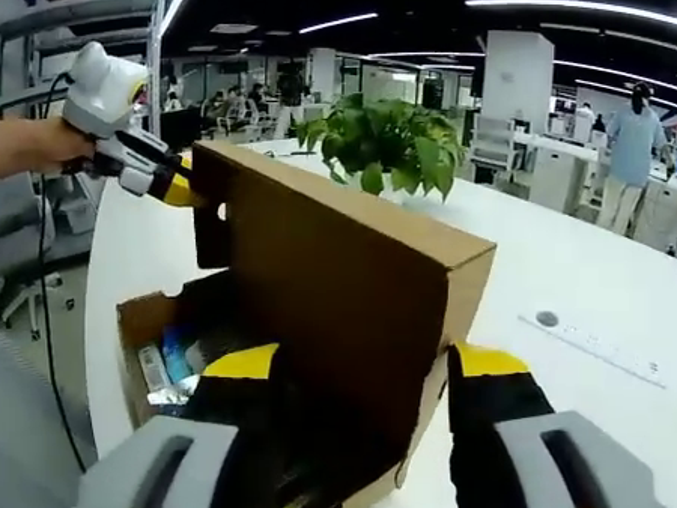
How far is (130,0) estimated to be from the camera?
49.56 inches

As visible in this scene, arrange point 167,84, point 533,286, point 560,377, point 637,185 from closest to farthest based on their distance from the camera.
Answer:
point 560,377 < point 533,286 < point 637,185 < point 167,84

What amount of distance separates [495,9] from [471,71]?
1.510m

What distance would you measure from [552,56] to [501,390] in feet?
21.480

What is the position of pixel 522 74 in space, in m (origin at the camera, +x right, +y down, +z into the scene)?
(3.185, -3.038, 4.156)

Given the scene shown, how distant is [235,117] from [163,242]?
5421mm

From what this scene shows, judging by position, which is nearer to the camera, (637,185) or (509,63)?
(637,185)

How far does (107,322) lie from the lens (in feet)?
1.263

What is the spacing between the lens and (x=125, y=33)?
2.047 metres

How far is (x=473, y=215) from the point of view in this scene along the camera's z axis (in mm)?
793

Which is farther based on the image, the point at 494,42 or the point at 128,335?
the point at 494,42

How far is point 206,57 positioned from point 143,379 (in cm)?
686.6

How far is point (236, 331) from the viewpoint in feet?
1.189

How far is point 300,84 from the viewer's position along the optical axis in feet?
17.921

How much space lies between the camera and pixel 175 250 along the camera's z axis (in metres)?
0.594

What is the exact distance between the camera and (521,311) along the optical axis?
1.442 feet

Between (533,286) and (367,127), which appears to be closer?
(533,286)

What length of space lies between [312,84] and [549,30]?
15.103 feet

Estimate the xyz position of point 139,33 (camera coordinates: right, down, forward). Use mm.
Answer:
(-2132, -2120, 2174)

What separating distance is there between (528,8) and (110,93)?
5.266 metres

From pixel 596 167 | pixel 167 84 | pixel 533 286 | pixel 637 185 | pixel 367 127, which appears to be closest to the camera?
pixel 533 286

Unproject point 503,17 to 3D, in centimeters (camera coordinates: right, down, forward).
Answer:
(267.5, -381.8, 358.6)

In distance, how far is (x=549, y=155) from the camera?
2415 millimetres
